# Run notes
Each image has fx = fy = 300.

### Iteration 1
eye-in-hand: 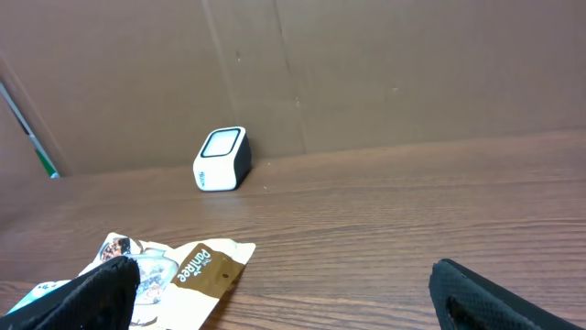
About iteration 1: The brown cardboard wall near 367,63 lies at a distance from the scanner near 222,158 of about 32.1 centimeters.

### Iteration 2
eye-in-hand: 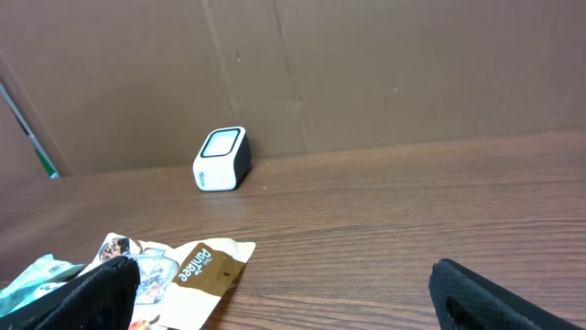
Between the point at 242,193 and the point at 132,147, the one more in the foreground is the point at 242,193.
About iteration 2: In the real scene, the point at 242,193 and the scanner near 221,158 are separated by 8.0 centimeters, point to point.
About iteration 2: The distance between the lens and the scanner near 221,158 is 56.6 centimeters.
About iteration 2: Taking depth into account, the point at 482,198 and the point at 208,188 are 45.8 centimeters apart.
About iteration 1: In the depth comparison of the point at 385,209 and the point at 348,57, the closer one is the point at 385,209.
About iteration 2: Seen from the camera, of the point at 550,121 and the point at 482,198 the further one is the point at 550,121.
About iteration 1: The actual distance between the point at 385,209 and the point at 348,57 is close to 29.3 centimeters.
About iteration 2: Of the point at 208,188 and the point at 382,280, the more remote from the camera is the point at 208,188.
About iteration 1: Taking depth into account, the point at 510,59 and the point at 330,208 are 38.8 centimeters apart.
